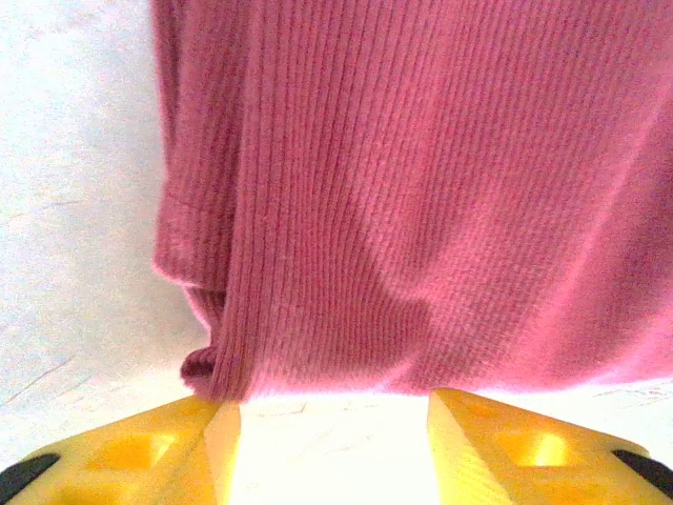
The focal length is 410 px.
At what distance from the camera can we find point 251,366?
0.084 meters

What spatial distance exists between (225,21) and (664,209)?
0.118m

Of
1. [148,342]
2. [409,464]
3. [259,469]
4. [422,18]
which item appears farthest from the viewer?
[409,464]

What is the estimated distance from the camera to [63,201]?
0.078 m

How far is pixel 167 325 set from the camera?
0.314 ft

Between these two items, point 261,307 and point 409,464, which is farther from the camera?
point 409,464

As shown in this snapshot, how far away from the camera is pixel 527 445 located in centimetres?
7.2

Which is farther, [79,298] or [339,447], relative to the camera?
[339,447]

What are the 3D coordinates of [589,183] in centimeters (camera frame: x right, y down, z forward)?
(6.0, -1.6, 9.4)

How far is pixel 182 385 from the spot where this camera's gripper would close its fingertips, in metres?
0.040

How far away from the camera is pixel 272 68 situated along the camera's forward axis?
6.8 centimetres

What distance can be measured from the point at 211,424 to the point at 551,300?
0.280 feet

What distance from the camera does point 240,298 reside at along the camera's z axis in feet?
0.262

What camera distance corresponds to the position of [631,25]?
8.2cm

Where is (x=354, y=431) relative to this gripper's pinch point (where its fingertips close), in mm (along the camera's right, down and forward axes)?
(7, 22, 38)

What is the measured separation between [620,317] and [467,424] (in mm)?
77

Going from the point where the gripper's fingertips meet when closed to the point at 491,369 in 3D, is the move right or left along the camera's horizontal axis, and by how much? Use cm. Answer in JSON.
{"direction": "right", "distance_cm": 4.2}

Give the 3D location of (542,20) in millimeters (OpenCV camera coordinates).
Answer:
(41, -45, 79)

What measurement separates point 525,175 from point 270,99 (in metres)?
0.058

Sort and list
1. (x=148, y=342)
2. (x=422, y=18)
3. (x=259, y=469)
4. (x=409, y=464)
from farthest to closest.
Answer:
(x=409, y=464), (x=259, y=469), (x=148, y=342), (x=422, y=18)

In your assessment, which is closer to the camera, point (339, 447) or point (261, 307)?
point (261, 307)

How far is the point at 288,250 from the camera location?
0.262 ft

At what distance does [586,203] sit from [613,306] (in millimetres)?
43

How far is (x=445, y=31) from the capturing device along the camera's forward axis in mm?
74

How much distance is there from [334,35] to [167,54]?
30 mm

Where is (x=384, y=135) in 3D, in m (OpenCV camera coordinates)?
(0.010, -0.022, 0.077)

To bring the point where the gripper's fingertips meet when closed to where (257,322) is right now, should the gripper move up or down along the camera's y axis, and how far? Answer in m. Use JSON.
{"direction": "up", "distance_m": 0.022}
